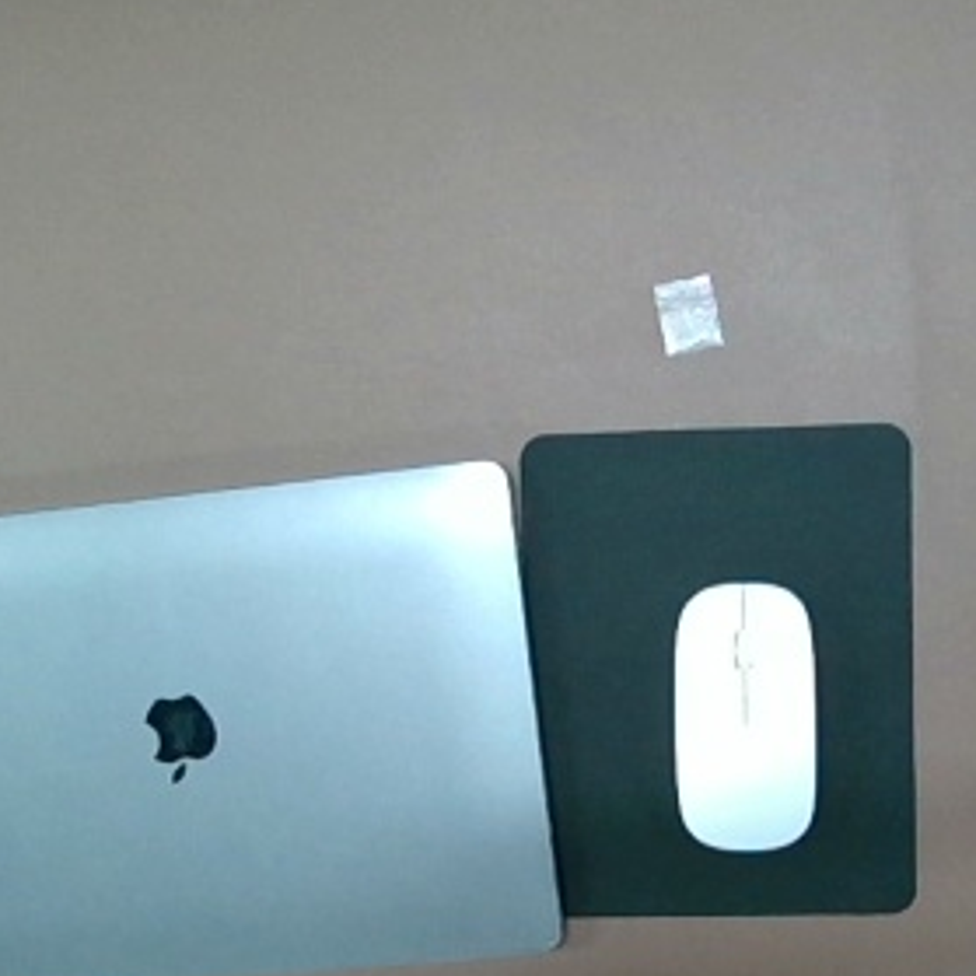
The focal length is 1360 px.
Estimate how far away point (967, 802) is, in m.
0.575
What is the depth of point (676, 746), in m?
0.578
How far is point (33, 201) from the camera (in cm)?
57.2
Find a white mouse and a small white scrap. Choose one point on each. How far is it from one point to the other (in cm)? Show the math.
White mouse: pixel (739, 631), depth ≈ 56.4 cm
Small white scrap: pixel (687, 299), depth ≈ 55.9 cm
Difference across the image ≈ 13.9 cm
Depth difference = 56.4 − 55.9 = 0.5 cm
Straight-line distance = √(difference across the image² + depth difference²) = √(13.9² + 0.5²) = 13.9 cm
